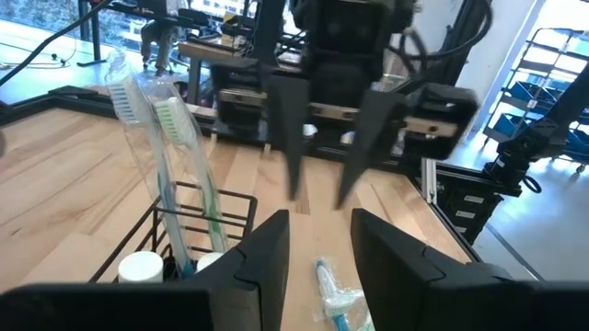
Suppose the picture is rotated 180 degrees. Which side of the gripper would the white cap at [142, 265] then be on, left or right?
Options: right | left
right

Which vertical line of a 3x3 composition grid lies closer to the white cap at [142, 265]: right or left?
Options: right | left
left

